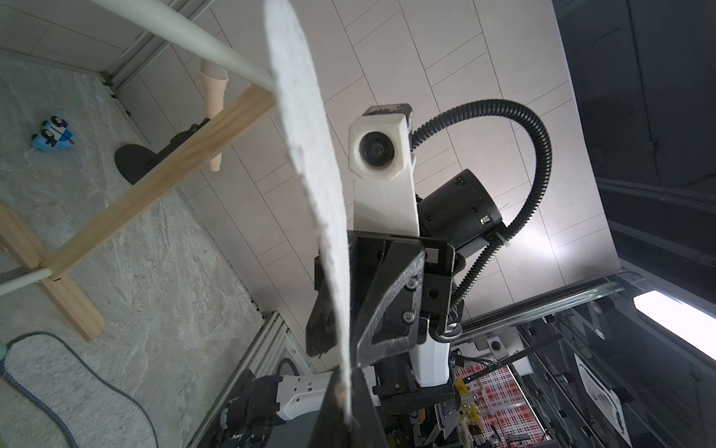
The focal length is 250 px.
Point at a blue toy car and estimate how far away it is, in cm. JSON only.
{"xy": [55, 133], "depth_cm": 44.6}
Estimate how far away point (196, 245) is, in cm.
64.4
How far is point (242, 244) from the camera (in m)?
0.756
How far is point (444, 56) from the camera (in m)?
0.550
